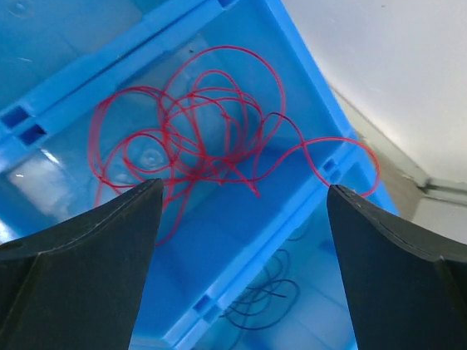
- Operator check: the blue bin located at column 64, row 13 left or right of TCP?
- Hmm, left.
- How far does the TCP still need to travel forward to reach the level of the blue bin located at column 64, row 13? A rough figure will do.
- 6 in from the fingertips.
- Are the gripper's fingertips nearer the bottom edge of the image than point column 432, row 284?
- No.
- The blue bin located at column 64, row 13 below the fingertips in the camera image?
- No.
